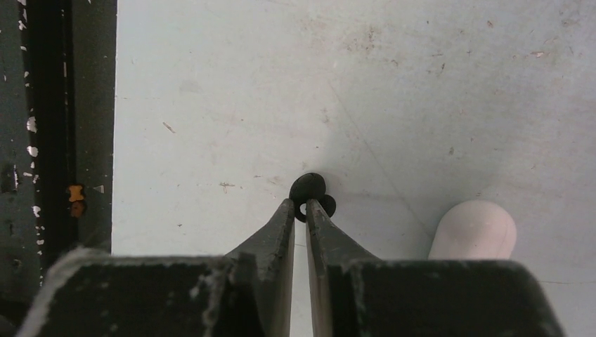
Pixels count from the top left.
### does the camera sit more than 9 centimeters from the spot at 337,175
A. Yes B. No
A

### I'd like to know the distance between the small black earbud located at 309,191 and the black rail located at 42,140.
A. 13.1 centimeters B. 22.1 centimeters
A

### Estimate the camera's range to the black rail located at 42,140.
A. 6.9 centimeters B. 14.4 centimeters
B

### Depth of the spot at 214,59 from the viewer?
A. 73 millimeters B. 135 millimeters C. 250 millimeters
B

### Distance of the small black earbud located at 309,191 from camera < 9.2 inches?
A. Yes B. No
A

